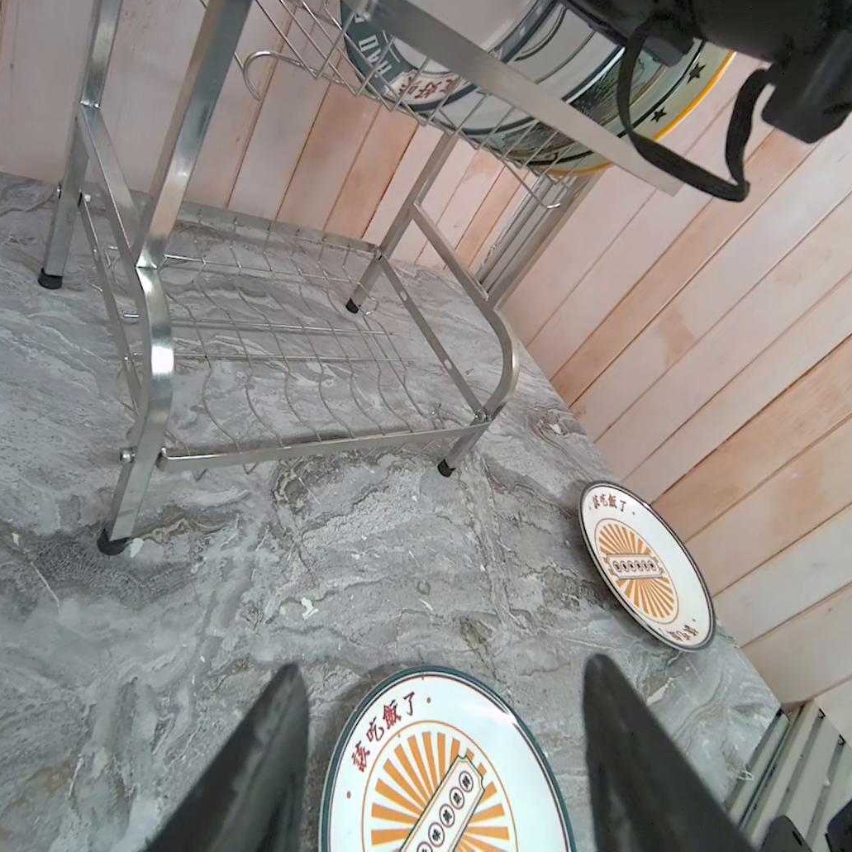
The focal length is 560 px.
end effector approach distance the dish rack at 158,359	0.186 m
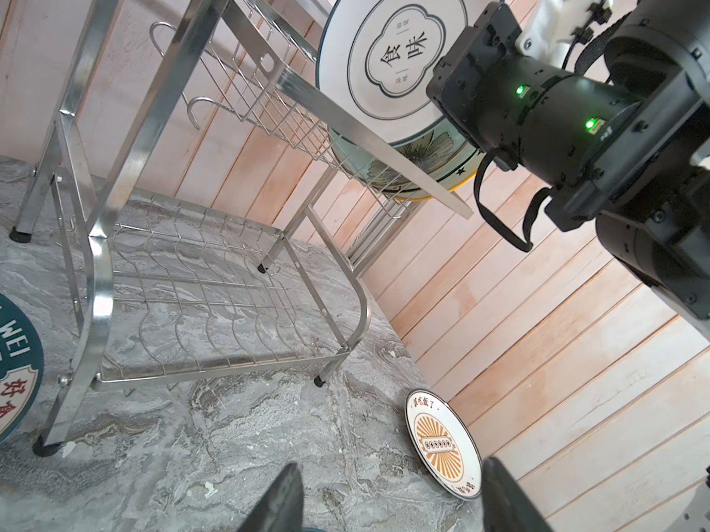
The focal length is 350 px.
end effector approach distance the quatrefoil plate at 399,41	0.343 m
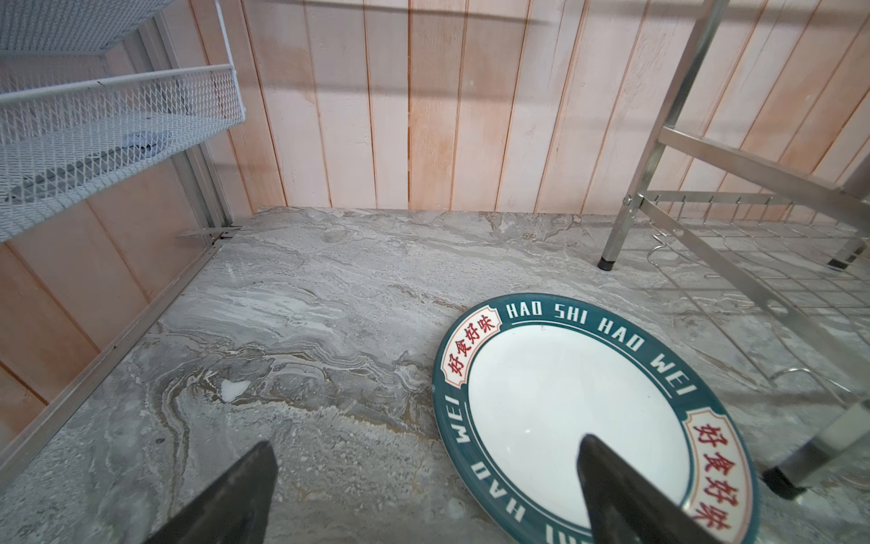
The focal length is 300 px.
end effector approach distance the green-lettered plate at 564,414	0.091 m
